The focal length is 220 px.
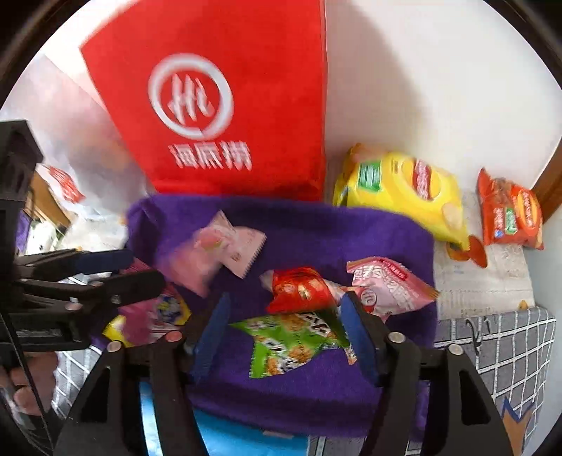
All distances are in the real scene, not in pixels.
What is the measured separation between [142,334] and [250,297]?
108 millimetres

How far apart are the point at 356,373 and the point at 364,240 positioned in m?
0.13

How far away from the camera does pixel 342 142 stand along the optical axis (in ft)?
0.89

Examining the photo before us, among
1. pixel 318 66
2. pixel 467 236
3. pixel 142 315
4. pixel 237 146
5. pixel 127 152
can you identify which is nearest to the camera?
pixel 318 66

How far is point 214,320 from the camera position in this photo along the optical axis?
0.09 m

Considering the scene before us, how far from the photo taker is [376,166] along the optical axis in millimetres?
228

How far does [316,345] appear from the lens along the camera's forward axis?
0.455 ft

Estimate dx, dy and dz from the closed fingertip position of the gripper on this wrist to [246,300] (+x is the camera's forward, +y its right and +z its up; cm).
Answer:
(7.2, -3.9, -2.3)

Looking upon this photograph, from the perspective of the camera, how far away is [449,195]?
21.5 cm

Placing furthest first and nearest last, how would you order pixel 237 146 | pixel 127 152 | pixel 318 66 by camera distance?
pixel 127 152 → pixel 237 146 → pixel 318 66

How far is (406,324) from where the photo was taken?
0.15 m

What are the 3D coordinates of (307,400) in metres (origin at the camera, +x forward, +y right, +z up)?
(0.145, 0.019, -0.137)

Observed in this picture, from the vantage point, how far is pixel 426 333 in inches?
5.19

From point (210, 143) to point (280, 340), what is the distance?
0.18m

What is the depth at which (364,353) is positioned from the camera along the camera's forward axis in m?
0.07

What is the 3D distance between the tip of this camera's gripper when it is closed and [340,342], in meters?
0.06

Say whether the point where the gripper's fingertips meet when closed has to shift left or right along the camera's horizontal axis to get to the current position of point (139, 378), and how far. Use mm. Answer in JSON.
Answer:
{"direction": "left", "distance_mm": 58}

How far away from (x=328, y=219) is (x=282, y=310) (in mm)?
109

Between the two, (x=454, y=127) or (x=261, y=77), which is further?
(x=454, y=127)

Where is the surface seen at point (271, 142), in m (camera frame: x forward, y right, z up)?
(0.171, -0.012, 0.082)

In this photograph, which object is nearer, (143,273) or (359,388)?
(143,273)

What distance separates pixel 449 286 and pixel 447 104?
0.23 meters

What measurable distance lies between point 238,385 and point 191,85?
0.26m

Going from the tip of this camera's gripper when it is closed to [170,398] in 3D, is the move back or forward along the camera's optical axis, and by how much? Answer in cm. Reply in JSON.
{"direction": "back", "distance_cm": 8.7}

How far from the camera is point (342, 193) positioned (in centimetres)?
22.4

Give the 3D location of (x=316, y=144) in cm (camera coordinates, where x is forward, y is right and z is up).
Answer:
(16.4, 2.5, 7.7)
